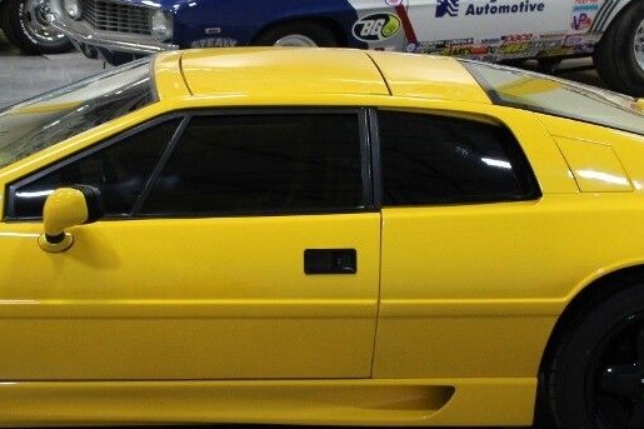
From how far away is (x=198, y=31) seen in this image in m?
10.6

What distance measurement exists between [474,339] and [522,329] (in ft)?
0.46

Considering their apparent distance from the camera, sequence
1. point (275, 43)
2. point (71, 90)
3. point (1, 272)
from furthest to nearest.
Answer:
1. point (275, 43)
2. point (71, 90)
3. point (1, 272)

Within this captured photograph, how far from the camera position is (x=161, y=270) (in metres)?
5.00

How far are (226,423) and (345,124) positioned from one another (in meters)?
0.99

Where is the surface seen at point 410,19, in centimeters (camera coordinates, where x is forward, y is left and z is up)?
(1110, -55, 122)

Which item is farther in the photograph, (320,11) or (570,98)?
(320,11)

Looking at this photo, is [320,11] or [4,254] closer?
[4,254]

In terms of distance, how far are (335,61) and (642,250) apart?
48.1 inches

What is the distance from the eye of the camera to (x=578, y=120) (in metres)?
5.43

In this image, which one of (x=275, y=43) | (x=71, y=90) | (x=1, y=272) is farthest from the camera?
(x=275, y=43)

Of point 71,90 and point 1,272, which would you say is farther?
point 71,90

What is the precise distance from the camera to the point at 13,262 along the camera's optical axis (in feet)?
16.3

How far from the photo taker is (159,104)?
5.17 meters

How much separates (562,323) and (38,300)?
4.97 ft

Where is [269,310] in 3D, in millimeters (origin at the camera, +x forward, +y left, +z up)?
(5026, 150, -274)

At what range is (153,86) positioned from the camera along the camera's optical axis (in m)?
5.43

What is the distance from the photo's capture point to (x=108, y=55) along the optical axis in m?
11.0

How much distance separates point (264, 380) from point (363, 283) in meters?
0.41

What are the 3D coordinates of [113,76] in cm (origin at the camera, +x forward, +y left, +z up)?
(591, 70, 46)

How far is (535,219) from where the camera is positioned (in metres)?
5.12

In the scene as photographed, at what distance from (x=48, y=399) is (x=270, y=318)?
694 millimetres

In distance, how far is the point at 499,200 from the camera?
518cm
